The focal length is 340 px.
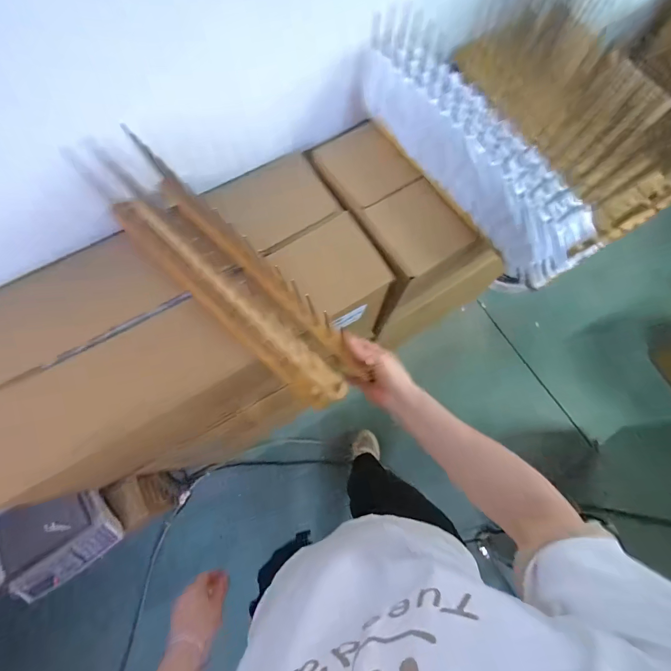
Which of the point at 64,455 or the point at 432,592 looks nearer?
the point at 432,592

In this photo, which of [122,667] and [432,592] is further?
[122,667]

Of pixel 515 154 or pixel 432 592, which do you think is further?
pixel 515 154

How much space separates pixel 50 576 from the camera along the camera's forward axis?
0.928 m

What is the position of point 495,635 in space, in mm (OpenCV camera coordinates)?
(101, 189, 213)

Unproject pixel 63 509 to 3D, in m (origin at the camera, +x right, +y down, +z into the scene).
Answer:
(-0.745, 0.477, 0.939)

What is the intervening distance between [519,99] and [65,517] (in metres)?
1.471

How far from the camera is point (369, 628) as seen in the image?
0.828 ft

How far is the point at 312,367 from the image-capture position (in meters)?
0.525

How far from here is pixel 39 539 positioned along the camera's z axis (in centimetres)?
92.1

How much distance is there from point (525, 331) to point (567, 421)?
0.381 meters

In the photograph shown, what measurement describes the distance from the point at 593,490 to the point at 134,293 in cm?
161.7

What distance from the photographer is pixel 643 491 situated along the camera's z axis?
1103 millimetres

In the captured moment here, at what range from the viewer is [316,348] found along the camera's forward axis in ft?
1.757

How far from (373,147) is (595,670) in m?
0.685

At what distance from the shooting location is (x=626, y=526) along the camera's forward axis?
0.704 meters

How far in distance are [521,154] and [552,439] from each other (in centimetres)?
124.4

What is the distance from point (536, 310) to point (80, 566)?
1750 mm

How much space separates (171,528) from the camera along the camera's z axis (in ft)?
3.807

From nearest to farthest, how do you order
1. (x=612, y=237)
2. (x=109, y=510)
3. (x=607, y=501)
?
(x=612, y=237) → (x=109, y=510) → (x=607, y=501)

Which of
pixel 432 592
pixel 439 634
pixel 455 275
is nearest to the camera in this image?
pixel 439 634

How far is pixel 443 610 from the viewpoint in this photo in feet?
0.791

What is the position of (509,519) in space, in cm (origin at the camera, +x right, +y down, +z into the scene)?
(18.6, 19.6, 35.9)
